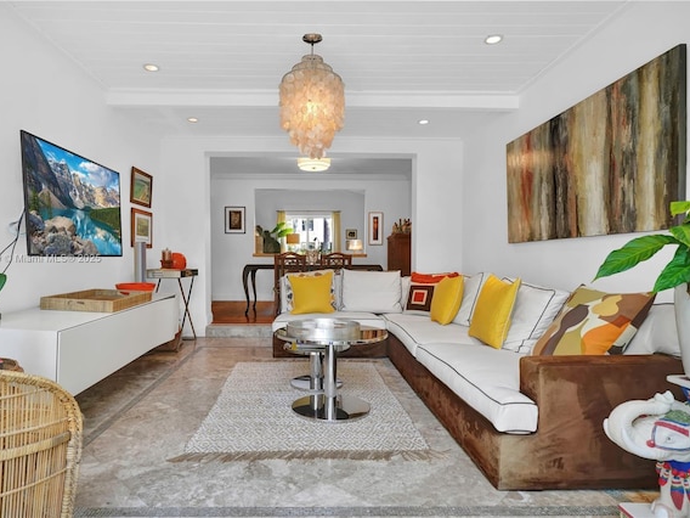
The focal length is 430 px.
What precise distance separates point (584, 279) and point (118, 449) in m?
2.98

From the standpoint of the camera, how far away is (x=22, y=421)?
111 cm

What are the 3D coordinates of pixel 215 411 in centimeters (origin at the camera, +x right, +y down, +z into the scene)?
(-82, 96, 273)

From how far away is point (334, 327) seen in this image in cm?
288

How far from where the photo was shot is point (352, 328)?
283 cm

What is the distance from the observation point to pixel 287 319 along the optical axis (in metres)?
4.03

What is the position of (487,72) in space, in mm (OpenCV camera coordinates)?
(1113, -1457, 3418)

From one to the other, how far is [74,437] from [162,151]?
4523mm

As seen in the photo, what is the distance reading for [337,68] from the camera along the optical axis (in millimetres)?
3285

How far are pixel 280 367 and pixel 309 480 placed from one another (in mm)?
1948

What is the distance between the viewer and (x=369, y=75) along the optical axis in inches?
136

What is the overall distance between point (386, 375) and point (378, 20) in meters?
2.62

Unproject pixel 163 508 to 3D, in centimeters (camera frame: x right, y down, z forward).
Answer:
(-71, 98, 168)

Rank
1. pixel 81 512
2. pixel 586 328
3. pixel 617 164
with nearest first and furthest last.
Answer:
1. pixel 81 512
2. pixel 586 328
3. pixel 617 164

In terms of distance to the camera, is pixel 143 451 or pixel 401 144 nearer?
pixel 143 451

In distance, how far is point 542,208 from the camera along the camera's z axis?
3412 millimetres

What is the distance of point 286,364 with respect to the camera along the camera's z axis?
394cm

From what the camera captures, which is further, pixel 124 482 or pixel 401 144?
pixel 401 144

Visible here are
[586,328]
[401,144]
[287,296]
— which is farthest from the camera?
[401,144]

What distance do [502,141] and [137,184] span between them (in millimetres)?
3658

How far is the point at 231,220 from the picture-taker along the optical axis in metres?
8.00

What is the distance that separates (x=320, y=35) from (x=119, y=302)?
219 cm

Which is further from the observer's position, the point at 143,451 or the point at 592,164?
the point at 592,164
